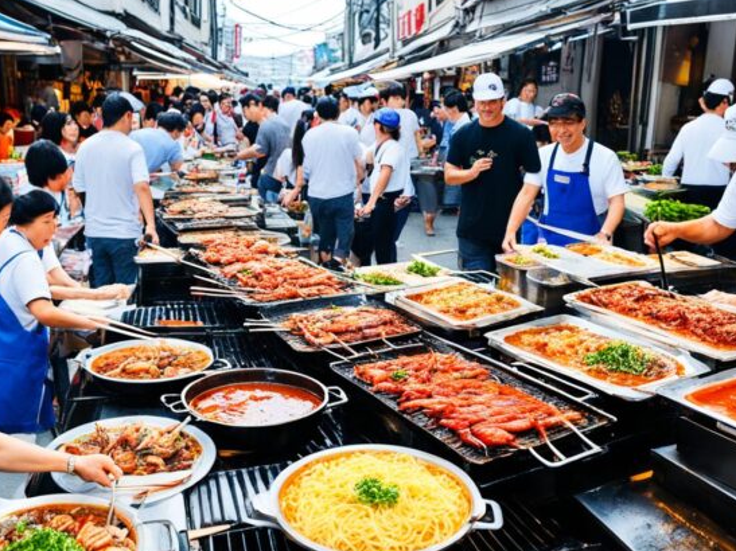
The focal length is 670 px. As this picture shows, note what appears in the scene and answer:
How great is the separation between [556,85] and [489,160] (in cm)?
1180

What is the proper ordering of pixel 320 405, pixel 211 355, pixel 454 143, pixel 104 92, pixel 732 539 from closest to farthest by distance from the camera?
pixel 732 539 → pixel 320 405 → pixel 211 355 → pixel 454 143 → pixel 104 92

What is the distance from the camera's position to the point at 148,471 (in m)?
2.72

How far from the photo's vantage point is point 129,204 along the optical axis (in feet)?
23.6

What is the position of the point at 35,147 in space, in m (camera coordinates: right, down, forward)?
(-2.79, -1.08, 5.53)

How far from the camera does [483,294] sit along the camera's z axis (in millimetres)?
4565

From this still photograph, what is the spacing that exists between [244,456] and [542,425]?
1316 mm

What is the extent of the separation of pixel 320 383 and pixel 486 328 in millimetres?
1213

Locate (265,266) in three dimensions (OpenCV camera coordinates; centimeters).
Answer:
(-86, -7, 555)

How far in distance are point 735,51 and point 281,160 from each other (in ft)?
30.4

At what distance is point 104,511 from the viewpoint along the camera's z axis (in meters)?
2.39

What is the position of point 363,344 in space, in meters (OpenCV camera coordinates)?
(-0.02, 0.41, 3.89)

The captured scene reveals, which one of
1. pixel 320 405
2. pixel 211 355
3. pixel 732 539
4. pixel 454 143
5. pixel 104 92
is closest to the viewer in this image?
pixel 732 539

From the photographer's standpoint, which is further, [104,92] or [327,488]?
[104,92]

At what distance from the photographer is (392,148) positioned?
955cm

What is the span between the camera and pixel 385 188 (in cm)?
973

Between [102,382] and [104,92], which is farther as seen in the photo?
[104,92]

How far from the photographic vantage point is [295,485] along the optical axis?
2632mm

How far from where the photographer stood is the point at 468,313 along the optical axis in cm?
423

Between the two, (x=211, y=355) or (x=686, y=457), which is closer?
(x=686, y=457)

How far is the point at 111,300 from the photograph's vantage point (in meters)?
4.98

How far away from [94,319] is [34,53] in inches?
455

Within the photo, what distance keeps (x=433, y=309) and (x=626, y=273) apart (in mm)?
1554
